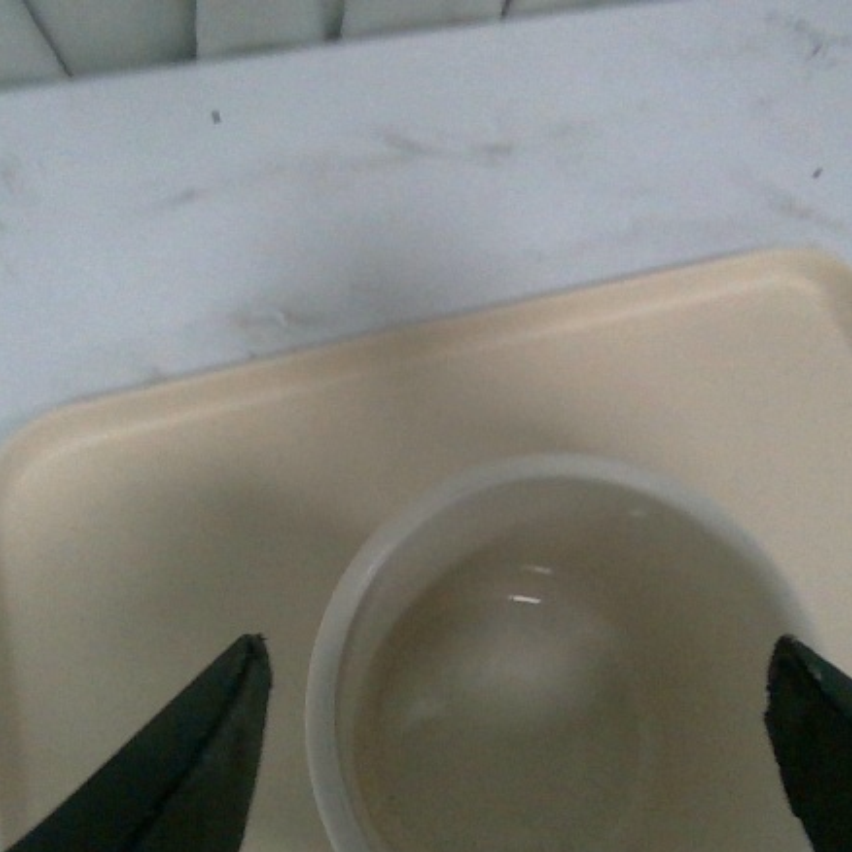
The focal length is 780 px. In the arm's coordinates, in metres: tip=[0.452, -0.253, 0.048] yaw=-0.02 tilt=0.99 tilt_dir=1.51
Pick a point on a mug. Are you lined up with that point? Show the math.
Mug: at (559, 710)
Where the gripper would land, going straight down: (426, 754)
Gap right in the picture ≈ 0.036 m
Gap up in the picture ≈ 0.012 m
Picture right, in the arm's axes = (cos(yaw), sin(yaw)) = (cos(-0.02), sin(-0.02)) = (1.000, -0.020)
Picture up, in the arm's axes = (-sin(yaw), cos(yaw)) = (0.020, 1.000)
Move = gap right * picture right + gap up * picture up = 0.036 * (1.000, -0.020) + 0.012 * (0.020, 1.000) = (0.036, 0.011) m
New position = tip + move = (0.452, -0.253) + (0.036, 0.011) = (0.488, -0.242) m
Length of the move = sqrt(0.036^2 + 0.011^2) = 0.038 m
Lined up (within 0.02 m)? 0.038 >= 0.02, so no
